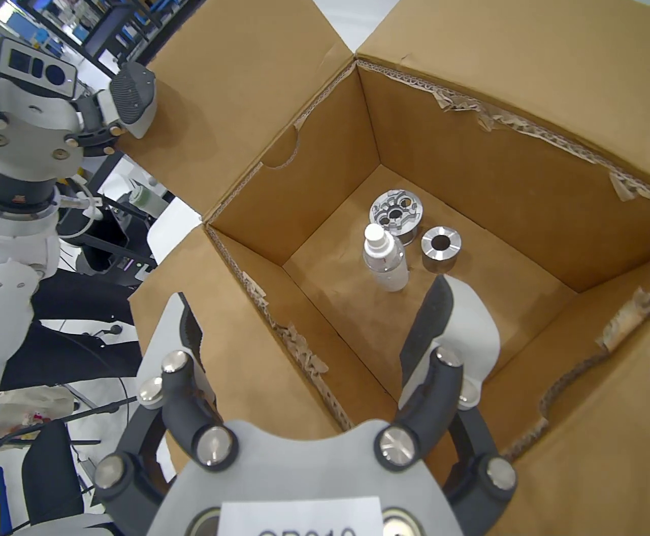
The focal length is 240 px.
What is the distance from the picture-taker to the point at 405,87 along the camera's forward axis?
21.8 cm

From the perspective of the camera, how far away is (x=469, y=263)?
0.293 meters

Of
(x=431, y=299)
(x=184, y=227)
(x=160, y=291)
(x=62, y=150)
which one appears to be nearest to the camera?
(x=431, y=299)

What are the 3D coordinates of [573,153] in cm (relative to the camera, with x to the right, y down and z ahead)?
(17.1, -7.8, 14.6)

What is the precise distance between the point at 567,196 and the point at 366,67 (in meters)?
0.215

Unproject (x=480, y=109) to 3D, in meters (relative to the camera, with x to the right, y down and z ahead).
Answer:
(0.129, -0.127, 0.181)

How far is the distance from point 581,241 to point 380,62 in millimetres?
244

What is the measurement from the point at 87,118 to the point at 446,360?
0.305 m

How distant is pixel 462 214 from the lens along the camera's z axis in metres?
0.308

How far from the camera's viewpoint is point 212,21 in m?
0.198

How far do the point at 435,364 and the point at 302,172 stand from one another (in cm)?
27.4

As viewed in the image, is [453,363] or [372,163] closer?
[453,363]

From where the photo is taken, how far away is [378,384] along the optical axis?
296 mm

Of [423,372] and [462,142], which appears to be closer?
[423,372]

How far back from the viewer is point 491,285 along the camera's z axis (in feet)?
0.914

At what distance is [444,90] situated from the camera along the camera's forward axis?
0.640ft

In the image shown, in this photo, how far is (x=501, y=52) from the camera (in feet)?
0.581
